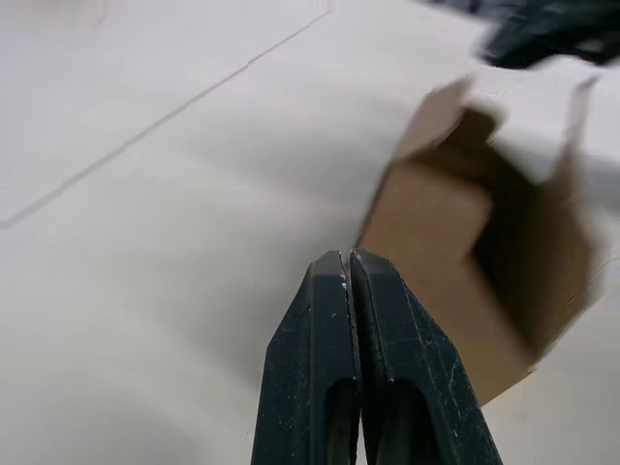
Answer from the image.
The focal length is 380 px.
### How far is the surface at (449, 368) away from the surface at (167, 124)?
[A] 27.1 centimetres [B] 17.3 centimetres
A

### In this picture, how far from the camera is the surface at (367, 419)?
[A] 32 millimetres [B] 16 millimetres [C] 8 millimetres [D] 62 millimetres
D

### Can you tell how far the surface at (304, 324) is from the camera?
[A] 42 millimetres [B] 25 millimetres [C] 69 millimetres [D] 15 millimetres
C

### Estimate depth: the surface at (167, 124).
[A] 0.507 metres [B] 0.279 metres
B

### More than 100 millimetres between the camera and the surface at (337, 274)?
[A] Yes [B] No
B

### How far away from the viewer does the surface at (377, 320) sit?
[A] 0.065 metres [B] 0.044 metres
A

